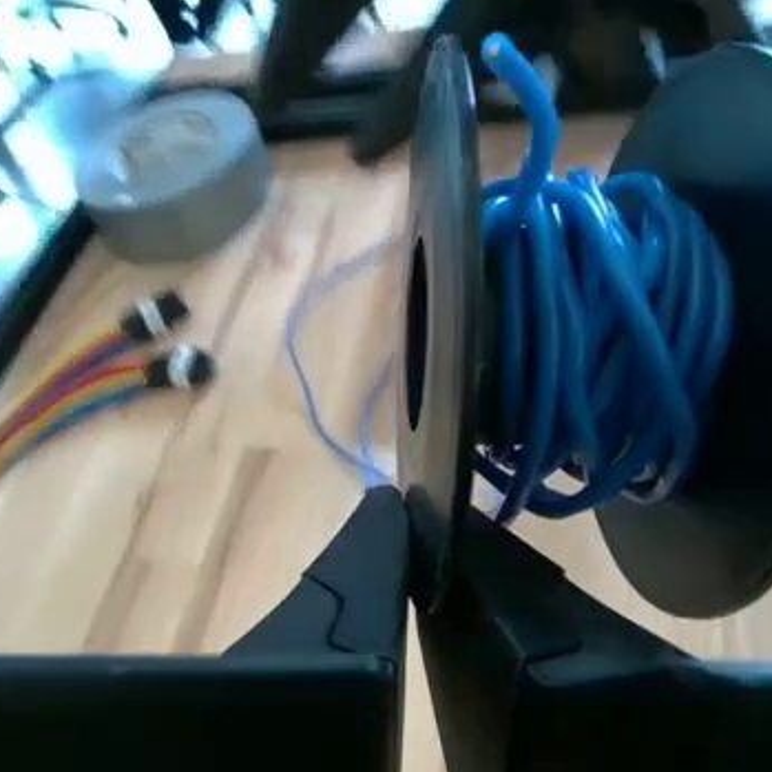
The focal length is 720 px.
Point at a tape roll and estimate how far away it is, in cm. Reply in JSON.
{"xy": [175, 182], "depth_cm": 47.4}
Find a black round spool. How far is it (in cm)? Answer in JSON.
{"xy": [735, 133], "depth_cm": 9.6}
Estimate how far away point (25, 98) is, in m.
2.946
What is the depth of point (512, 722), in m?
0.060
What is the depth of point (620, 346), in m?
0.092
